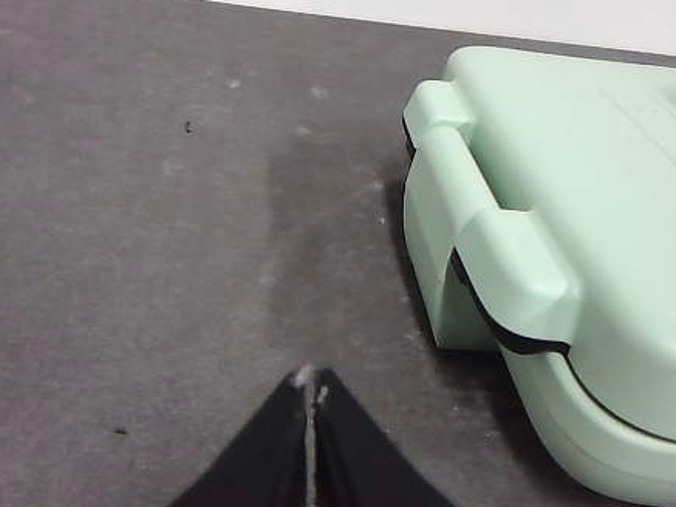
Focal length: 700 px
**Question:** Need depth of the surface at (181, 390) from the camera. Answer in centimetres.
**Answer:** about 27.1 centimetres

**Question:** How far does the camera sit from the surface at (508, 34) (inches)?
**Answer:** about 28.7 inches

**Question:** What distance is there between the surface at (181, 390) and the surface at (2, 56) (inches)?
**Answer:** about 13.6 inches

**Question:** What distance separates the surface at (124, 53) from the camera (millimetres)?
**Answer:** about 535 millimetres

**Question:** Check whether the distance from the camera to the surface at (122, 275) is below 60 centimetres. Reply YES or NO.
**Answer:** YES

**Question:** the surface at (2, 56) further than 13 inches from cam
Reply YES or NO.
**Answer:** YES

